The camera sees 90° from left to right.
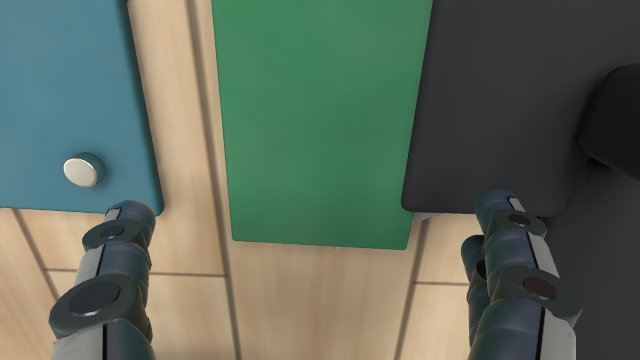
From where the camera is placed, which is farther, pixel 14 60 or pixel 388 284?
pixel 388 284

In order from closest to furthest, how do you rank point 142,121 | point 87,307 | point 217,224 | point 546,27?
point 87,307
point 546,27
point 142,121
point 217,224

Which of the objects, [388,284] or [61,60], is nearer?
[61,60]

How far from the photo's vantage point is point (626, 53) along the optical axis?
0.428 ft

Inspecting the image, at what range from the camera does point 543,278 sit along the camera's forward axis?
0.070 m

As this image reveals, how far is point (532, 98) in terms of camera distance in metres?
0.139

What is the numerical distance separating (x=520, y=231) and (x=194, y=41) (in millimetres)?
147

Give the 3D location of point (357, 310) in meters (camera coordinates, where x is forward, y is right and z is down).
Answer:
(0.220, 0.026, 0.089)

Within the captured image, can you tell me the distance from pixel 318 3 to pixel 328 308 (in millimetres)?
183

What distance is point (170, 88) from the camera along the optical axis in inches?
6.11

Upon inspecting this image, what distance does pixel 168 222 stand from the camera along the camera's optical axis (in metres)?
0.191

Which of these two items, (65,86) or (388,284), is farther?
(388,284)

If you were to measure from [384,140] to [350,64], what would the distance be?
0.039m

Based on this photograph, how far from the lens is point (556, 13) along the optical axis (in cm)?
12.4

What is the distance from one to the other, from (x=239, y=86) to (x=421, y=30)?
81 mm

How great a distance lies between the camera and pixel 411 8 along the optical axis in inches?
5.06

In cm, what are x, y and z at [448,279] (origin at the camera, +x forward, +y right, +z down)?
(20.6, 8.2, 6.4)

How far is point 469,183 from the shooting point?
0.158 m

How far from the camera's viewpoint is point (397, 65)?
5.44 inches

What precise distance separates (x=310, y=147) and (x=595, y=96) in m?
0.122

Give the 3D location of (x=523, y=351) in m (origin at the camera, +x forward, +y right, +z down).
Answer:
(0.053, 0.034, 0.028)

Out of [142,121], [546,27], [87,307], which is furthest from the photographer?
[142,121]

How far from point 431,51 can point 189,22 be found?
10.6cm
